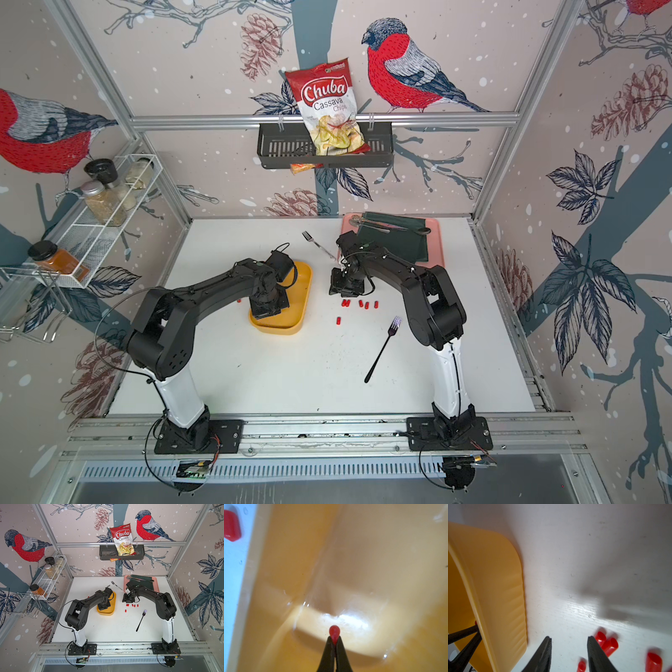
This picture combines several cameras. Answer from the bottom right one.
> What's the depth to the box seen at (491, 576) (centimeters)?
9.7 cm.
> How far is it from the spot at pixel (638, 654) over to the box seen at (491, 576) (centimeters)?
17.1 cm.
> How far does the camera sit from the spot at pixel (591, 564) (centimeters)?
9.3 cm.
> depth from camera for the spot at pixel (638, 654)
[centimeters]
9.6 cm.
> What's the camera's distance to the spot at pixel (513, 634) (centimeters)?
14.4 cm.
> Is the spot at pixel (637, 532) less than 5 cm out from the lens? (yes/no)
No.
